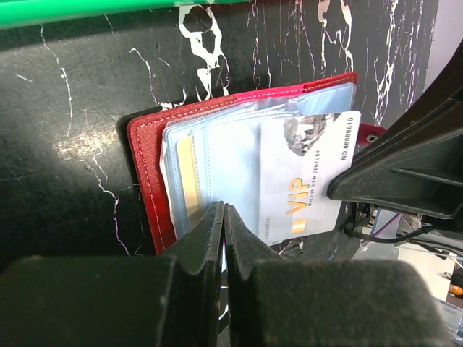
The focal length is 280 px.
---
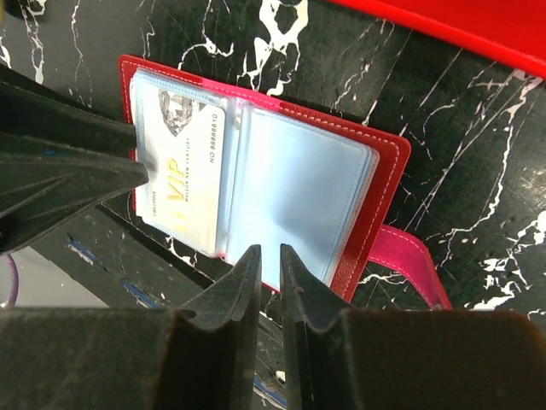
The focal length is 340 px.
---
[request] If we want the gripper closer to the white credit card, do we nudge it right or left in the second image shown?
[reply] left
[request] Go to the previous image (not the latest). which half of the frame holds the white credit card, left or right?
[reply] right
